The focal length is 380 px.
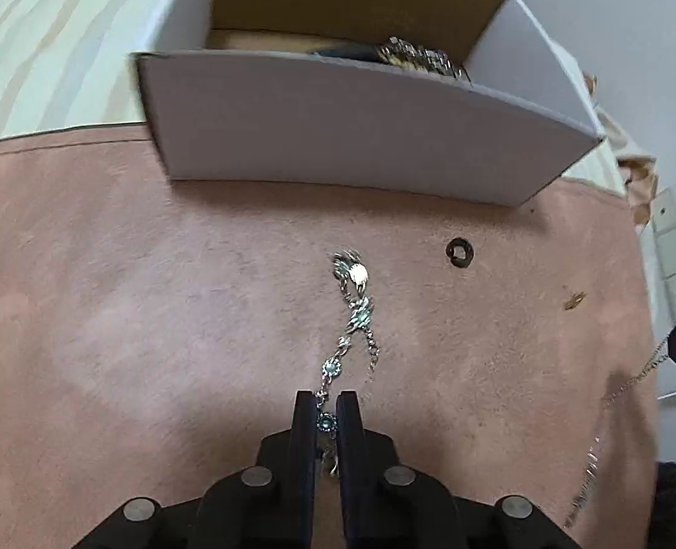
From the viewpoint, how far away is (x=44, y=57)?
15.7 centimetres

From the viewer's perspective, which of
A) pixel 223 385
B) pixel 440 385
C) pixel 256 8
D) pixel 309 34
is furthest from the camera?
pixel 309 34

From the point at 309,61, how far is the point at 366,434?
0.106m

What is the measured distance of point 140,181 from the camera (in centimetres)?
14.7

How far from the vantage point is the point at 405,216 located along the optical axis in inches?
6.74

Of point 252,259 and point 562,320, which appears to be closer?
point 252,259

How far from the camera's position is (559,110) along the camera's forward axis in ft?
0.500

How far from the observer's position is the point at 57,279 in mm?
124

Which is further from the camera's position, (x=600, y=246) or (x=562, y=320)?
(x=600, y=246)

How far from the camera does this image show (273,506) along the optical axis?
0.227ft

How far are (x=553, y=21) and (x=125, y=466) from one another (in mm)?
1318

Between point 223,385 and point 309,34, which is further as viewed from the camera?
point 309,34

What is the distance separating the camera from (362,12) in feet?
0.609

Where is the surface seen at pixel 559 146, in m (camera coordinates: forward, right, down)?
(0.135, 0.094, -0.056)

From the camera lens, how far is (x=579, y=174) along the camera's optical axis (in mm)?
223

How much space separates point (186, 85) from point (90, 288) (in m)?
0.086

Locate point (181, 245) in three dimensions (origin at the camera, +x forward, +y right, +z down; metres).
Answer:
(0.142, -0.062, -0.012)

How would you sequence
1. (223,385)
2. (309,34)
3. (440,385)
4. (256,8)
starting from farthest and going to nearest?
1. (309,34)
2. (256,8)
3. (440,385)
4. (223,385)

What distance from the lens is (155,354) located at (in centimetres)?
12.6

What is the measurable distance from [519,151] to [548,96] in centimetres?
5.4

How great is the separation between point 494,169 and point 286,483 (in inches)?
5.78

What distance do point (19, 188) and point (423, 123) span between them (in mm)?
182

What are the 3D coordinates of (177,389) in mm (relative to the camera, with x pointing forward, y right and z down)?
(124, -58, 41)
